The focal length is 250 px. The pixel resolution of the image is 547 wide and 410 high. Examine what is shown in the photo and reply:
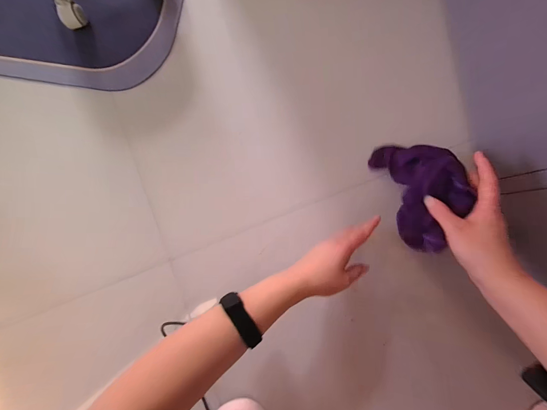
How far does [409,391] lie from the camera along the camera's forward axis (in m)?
0.56

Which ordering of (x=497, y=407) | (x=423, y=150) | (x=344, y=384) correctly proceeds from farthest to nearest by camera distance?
(x=497, y=407) > (x=344, y=384) > (x=423, y=150)

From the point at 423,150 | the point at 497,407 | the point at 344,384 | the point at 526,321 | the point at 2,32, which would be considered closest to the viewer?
the point at 526,321

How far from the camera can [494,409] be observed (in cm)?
50.0

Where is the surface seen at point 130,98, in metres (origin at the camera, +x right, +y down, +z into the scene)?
(-0.276, -0.204, 0.483)

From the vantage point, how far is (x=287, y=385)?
0.44m

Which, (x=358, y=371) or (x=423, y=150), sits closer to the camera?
(x=423, y=150)

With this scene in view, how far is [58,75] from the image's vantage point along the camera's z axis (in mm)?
498

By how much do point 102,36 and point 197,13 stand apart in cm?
19.9

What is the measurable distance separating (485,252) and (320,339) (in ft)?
1.00

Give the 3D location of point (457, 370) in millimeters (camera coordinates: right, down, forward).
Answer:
(402, 360, 548)

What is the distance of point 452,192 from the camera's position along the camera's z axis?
338 mm

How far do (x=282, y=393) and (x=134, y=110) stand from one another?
22.85 inches

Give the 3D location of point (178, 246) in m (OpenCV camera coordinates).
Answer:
(-0.181, 0.078, 0.479)

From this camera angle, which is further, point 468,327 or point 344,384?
point 468,327

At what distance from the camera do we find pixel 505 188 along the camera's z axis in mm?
389

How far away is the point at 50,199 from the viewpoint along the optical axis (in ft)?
2.43

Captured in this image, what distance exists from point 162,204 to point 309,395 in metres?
0.44

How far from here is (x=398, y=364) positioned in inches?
22.96

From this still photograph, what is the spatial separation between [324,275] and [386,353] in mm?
423

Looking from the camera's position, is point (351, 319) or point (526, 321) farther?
point (351, 319)

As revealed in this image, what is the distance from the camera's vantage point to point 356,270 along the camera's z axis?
0.36m

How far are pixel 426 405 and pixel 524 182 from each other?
50.4 cm
